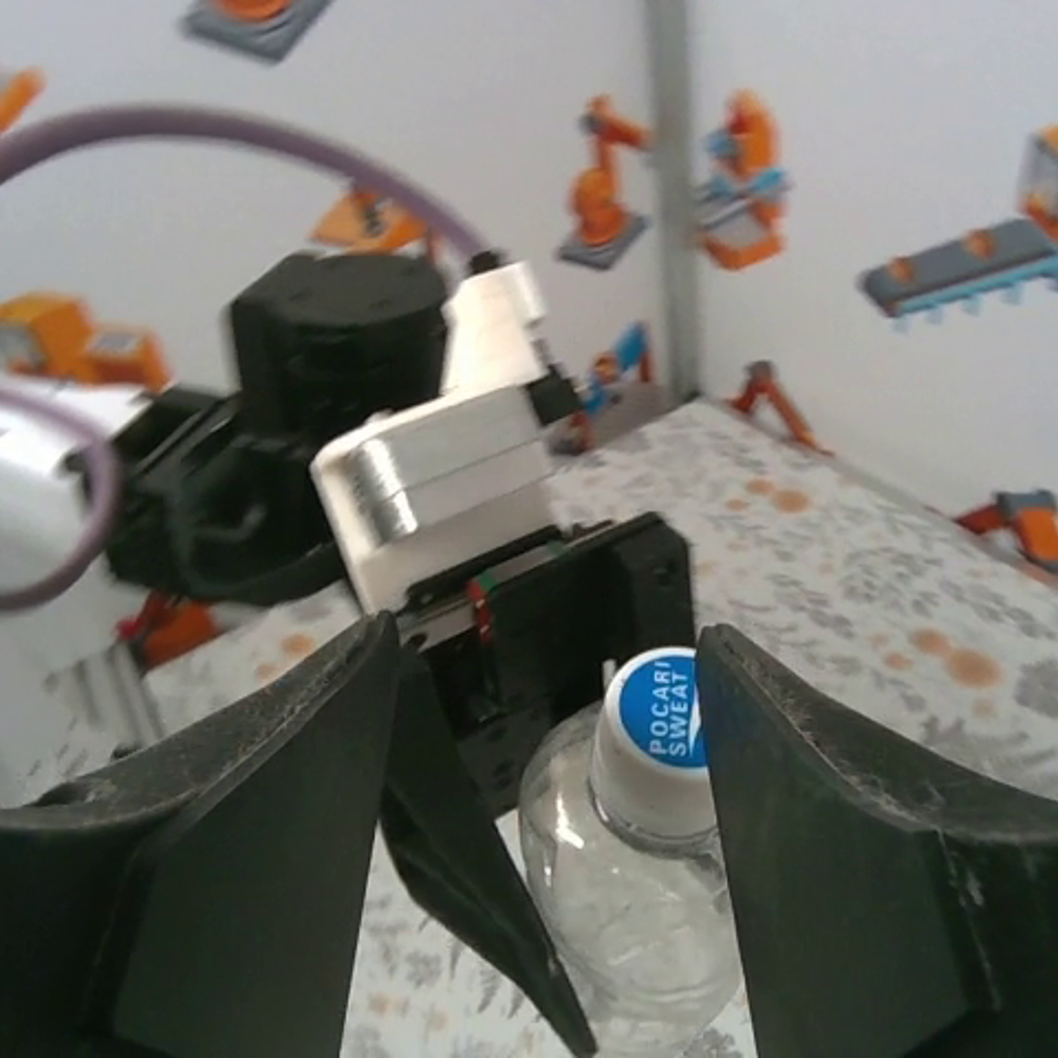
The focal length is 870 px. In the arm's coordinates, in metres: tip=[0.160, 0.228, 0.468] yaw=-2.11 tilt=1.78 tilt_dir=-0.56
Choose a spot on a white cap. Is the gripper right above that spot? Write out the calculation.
White cap: pixel (646, 759)
Going straight down, the gripper lands at: (583, 857)
Gap right in the picture ≈ 0.016 m
Gap up in the picture ≈ -0.007 m, after correcting for the viewing angle (in raw pixels, the point is above the landing spot)
Picture right, in the arm's axes = (cos(yaw), sin(yaw)) = (cos(-2.11), sin(-2.11)) = (-0.513, -0.858)
Picture up, in the arm's axes = (-sin(yaw), cos(yaw)) = (0.858, -0.513)
Move = gap right * picture right + gap up * picture up = 0.016 * (-0.513, -0.858) + (-0.007) * (0.858, -0.513) = (-0.014, -0.010) m
Goal = tip + move = (0.160, 0.228) + (-0.014, -0.010) = (0.146, 0.218) m
Distance to move = sqrt((-0.014)^2 + (-0.010)^2) = 0.017 m
Lined up (within 0.02 m)? 0.017 < 0.02, so yes
